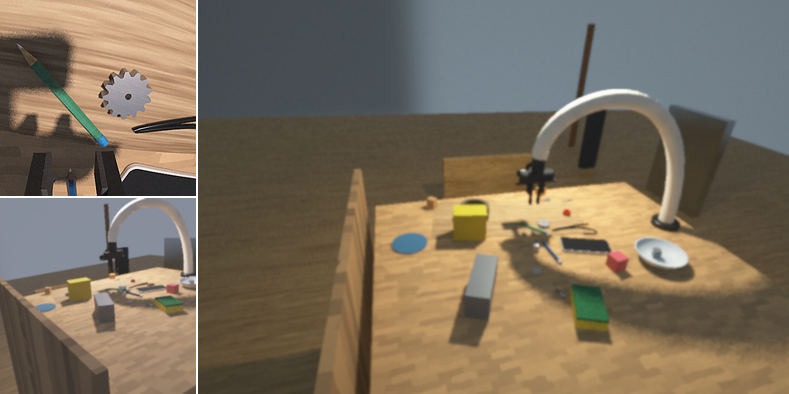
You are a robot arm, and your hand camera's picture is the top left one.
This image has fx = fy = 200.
Report the depth value at the phone at (162, 188).
Answer:
220 mm
Tell me if point (108, 129) is farther away than point (182, 15).
Answer:
Yep
distance from camera to point (1, 143)?
Answer:
174 mm
Work out how far the gear at (123, 88) is from the phone at (162, 188).
Answer:
147 mm
What's the z-distance of the gear at (123, 88) from the camera?
Answer:
154 mm
Report the depth value at the pencil at (64, 97).
Answer:
154 mm
Estimate depth: point (122, 63).
Answer:
157 mm
need distance point (108, 129) to the pencil at (64, 97)
Answer:
54 mm
